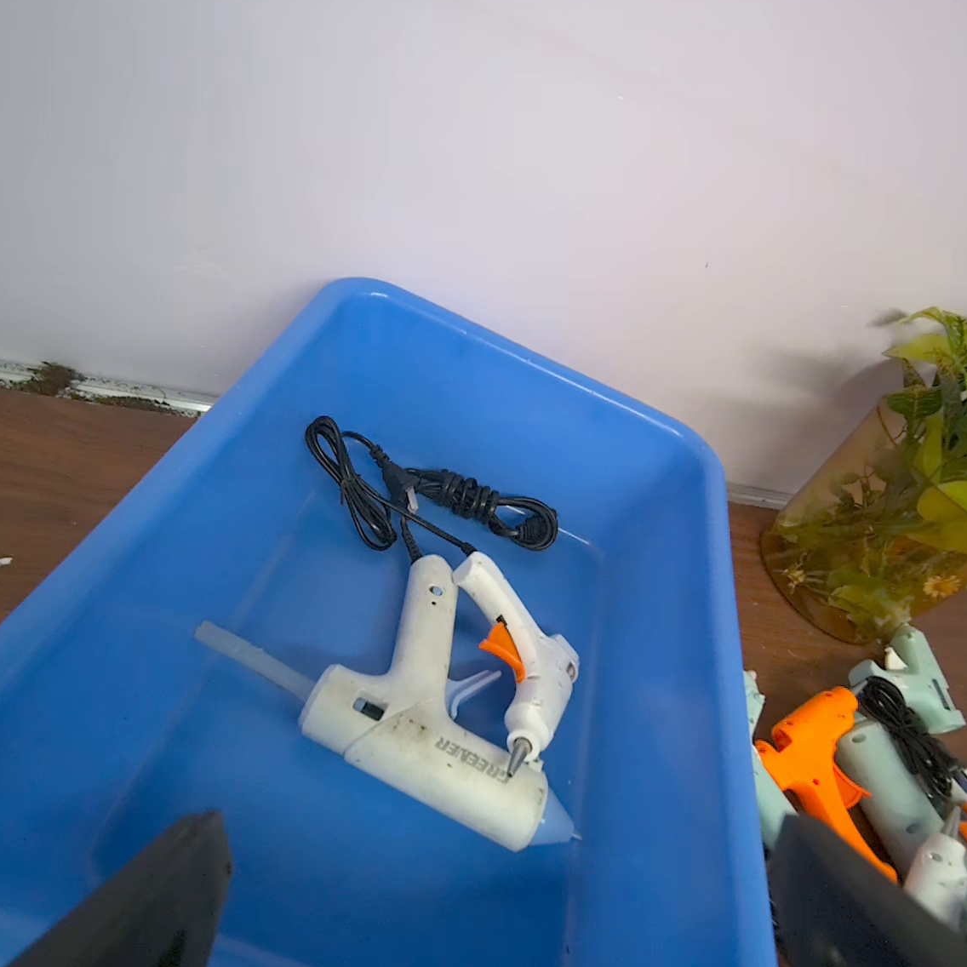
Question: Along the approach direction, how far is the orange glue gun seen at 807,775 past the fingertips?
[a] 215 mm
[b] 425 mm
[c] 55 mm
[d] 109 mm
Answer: a

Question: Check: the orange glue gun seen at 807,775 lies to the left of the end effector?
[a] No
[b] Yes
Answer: a

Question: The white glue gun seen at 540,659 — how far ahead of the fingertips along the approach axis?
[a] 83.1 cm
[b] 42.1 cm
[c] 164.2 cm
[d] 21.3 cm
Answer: d

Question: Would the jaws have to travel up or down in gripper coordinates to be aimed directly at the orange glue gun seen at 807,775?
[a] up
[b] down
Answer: b

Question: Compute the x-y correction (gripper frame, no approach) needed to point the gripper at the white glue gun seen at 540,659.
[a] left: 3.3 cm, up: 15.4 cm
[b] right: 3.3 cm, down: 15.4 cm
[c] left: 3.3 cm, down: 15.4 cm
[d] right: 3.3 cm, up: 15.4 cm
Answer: b

